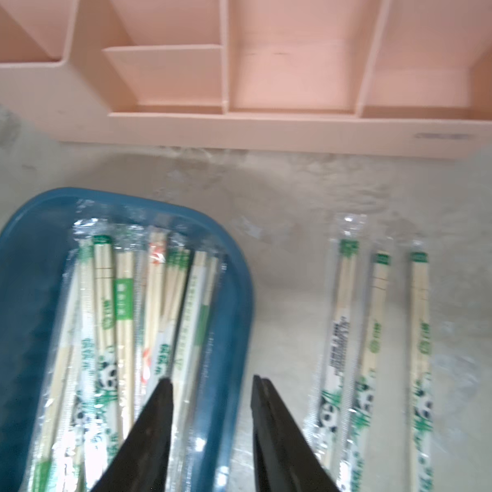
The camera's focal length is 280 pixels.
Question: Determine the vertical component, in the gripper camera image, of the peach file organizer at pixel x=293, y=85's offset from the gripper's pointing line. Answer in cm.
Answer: up: 9.4 cm

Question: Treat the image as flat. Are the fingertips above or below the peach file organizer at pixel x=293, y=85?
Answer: below

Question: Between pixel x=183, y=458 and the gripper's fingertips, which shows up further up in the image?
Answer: the gripper's fingertips

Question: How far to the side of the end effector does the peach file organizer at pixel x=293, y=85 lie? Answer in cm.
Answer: right: 5.4 cm

